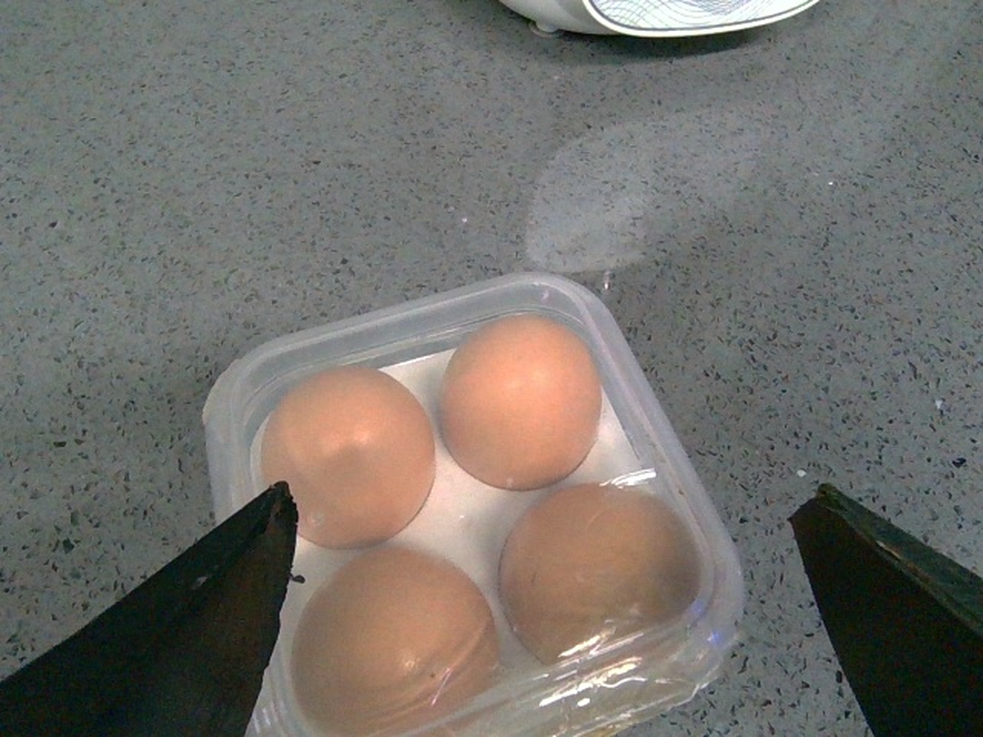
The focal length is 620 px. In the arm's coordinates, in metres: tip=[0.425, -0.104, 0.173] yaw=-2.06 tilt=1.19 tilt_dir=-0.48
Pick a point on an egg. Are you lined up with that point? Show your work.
Egg: pixel (349, 436)
Spot straight below the gripper: (534, 573)
Error right in the image ≈ -0.039 m
Error up in the image ≈ 0.022 m
Image right, in the arm's axes = (cos(yaw), sin(yaw)) = (cos(-2.06), sin(-2.06)) = (-0.470, -0.883)
Image up, in the arm's axes = (-sin(yaw), cos(yaw)) = (0.883, -0.470)
Move = error right × image right + error up × image up = -0.039 × (-0.470, -0.883) + 0.022 × (0.883, -0.470) = (0.038, 0.024) m
New position = tip + move = (0.425, -0.104) + (0.038, 0.024) = (0.463, -0.080) m
Distance to move = √(0.038² + 0.024²) = 0.045 m
Lined up (within 0.02 m)? 0.045 ≥ 0.02, so no
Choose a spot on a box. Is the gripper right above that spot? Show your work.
Box: pixel (605, 690)
Spot straight below the gripper: (534, 573)
Error right in the image ≈ 0.014 m
Error up in the image ≈ -0.020 m
Image right, in the arm's axes = (cos(yaw), sin(yaw)) = (cos(-2.06), sin(-2.06)) = (-0.470, -0.883)
Image up, in the arm's axes = (-sin(yaw), cos(yaw)) = (0.883, -0.470)
Move = error right × image right + error up × image up = 0.014 × (-0.470, -0.883) + (-0.020) × (0.883, -0.470) = (-0.024, -0.003) m
New position = tip + move = (0.425, -0.104) + (-0.024, -0.003) = (0.401, -0.107) m
Distance to move = √((-0.024)² + (-0.003)²) = 0.024 m
Lined up (within 0.02 m)? 0.024 ≥ 0.02, so no
